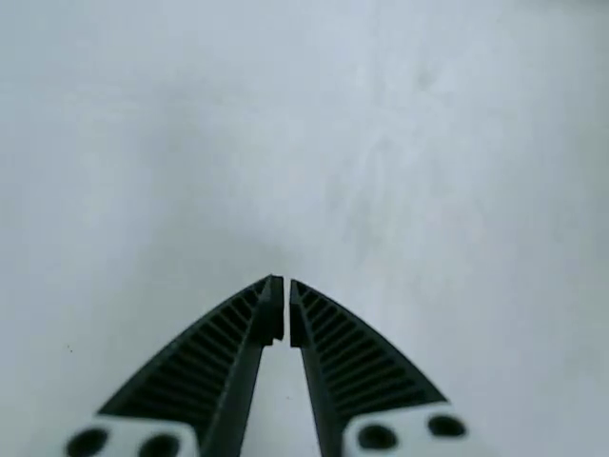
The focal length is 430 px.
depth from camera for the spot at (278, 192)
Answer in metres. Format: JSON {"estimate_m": 0.191}
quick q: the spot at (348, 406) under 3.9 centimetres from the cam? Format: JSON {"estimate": false}
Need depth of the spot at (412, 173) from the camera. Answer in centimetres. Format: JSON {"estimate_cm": 17.5}
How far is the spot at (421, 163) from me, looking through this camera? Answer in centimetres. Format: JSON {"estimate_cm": 17.5}
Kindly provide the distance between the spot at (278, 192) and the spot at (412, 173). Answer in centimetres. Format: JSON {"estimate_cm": 5.8}
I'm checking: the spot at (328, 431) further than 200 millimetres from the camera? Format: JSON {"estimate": false}
